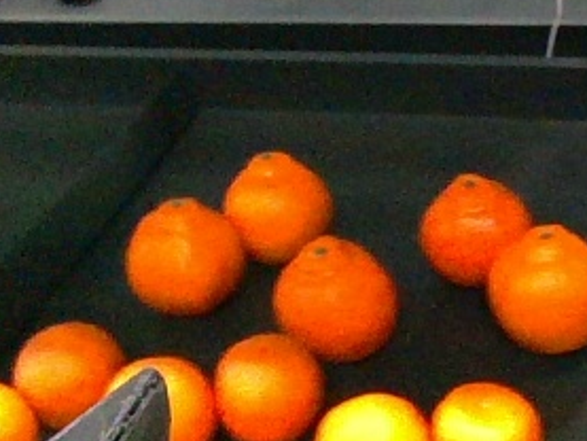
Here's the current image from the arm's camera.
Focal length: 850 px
By my estimate, pixel (83, 361) is sixty-three centimetres from the camera.
In this image, the depth of pixel (429, 219) is roughly seventy-one centimetres.
Relative to the camera, pixel (535, 410) sits at a depth of sixty centimetres.
By my estimate, pixel (285, 217) is seventy-five centimetres from the camera.
